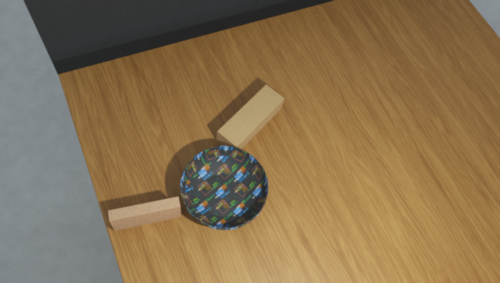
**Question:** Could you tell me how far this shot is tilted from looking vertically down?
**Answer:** roughly 27 degrees

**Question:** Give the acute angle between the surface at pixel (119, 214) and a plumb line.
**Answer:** roughly 89 degrees

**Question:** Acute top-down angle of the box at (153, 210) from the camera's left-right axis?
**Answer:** roughly 14 degrees

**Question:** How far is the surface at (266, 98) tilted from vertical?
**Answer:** roughly 90 degrees

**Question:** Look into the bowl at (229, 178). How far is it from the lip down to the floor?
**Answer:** roughly 5.5 cm

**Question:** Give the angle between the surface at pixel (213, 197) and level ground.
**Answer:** roughly 0 degrees

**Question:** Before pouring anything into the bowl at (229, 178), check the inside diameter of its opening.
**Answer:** roughly 17.5 cm

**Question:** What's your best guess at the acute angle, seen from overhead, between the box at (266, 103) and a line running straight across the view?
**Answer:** roughly 50 degrees

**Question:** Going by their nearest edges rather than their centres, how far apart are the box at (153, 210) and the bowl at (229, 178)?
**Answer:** roughly 0.7 cm

